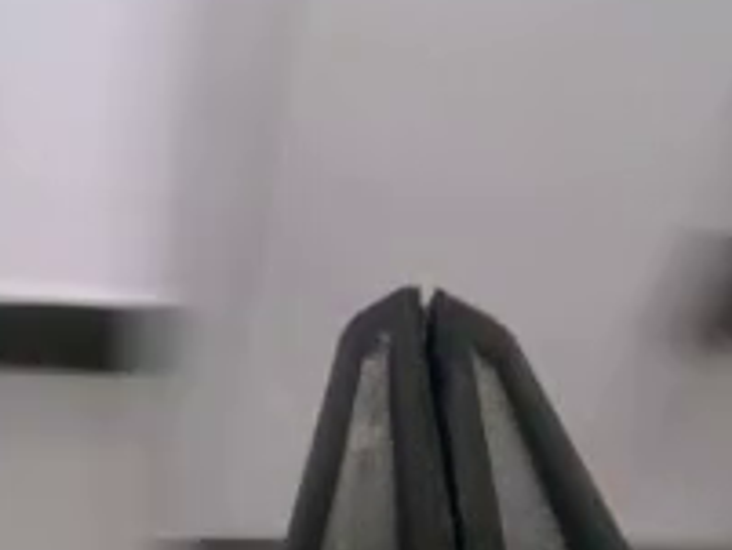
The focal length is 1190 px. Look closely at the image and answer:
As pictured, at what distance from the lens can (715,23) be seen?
0.471m

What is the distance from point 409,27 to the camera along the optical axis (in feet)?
1.442

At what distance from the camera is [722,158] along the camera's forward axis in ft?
1.698

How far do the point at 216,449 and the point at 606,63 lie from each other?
265 mm

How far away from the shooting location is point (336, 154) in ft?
1.551

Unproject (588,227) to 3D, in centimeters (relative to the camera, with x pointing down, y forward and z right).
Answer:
(-2.0, 53.3, 9.7)

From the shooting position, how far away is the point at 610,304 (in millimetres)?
574

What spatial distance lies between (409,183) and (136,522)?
0.368 m

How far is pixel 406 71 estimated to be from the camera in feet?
1.486

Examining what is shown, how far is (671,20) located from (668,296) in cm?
15.9

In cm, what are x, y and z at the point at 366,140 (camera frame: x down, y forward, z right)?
(-5.2, 47.0, -0.2)

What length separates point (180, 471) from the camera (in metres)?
0.582

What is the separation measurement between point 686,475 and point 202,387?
0.317 m

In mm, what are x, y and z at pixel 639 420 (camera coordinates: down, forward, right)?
(83, 657, 150)

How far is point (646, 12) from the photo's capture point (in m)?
0.460

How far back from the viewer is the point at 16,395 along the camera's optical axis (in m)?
0.790
